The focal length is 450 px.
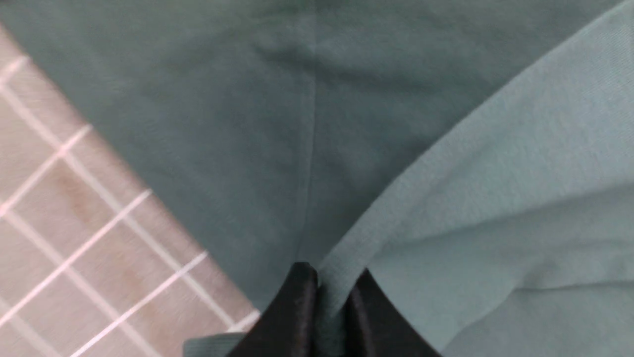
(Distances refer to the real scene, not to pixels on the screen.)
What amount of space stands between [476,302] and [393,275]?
0.040 metres

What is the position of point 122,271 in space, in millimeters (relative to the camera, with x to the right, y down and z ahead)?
(-95, 42, 217)

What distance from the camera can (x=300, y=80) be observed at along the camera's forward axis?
0.595ft

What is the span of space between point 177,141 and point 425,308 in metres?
0.130

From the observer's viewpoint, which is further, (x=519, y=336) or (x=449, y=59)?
(x=519, y=336)

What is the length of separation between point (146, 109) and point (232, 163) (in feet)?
0.140

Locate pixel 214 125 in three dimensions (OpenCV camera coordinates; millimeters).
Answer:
(-45, -25, 191)

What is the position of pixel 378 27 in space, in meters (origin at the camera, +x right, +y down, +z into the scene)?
(0.023, -0.060, 0.171)

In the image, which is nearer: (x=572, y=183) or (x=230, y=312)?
(x=572, y=183)

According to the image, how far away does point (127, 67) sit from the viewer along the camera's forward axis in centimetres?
18.9

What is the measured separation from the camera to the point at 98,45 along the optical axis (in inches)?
7.39

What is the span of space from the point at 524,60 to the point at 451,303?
104 mm

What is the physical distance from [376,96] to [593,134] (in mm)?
83

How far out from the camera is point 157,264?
0.214 m

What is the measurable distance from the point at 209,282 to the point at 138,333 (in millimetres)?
50

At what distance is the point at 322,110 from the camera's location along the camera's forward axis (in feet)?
0.606

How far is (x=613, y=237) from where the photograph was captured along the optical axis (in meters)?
0.187

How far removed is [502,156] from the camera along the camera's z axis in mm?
177

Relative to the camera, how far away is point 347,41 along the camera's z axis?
0.174m

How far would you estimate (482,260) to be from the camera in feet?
0.628

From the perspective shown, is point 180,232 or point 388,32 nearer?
point 388,32
